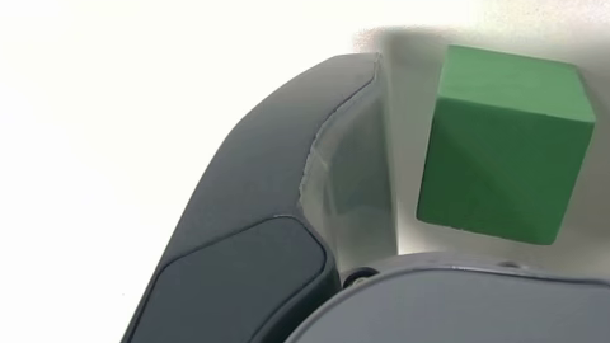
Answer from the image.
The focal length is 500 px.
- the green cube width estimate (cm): 4
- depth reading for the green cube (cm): 12
